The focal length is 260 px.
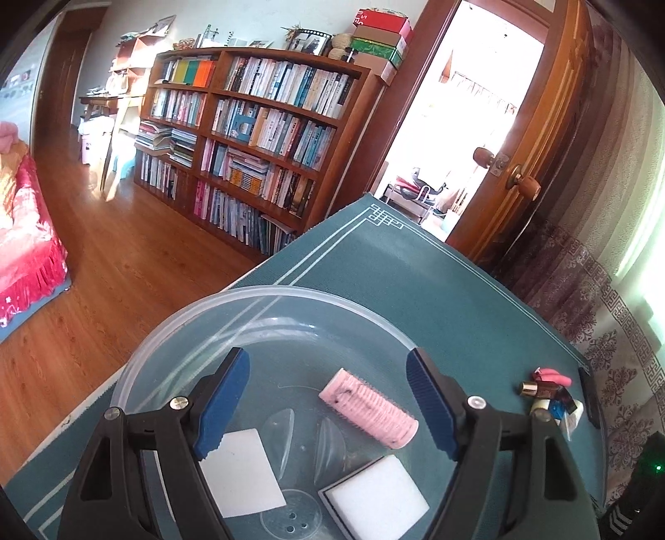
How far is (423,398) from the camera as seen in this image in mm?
90

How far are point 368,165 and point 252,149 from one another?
0.56 m

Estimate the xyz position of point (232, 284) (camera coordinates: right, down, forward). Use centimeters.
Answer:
(-8.9, 0.1, 22.8)

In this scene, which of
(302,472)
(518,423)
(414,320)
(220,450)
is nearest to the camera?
(518,423)

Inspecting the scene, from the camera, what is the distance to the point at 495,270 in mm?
877

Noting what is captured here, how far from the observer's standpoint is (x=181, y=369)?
0.14 meters

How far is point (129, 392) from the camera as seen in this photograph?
97 mm

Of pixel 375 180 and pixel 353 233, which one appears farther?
pixel 375 180

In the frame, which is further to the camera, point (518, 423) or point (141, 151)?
point (141, 151)

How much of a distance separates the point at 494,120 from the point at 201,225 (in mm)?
3584

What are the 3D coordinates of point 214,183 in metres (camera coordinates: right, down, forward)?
(-0.628, -0.556, 1.244)

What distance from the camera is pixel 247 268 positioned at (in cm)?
131.3

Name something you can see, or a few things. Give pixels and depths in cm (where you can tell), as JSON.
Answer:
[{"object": "open wooden door", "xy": [520, 137], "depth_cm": 34.4}, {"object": "clear plastic bowl", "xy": [266, 297]}, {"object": "bookcase", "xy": [249, 137], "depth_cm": 107.6}, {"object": "pink hair roller", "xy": [368, 409], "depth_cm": 14.6}]

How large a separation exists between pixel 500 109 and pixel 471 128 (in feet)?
2.38

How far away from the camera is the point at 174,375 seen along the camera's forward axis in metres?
0.13

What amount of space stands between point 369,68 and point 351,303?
96.1cm

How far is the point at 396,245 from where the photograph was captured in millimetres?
390

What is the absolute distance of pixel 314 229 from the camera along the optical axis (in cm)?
33.5
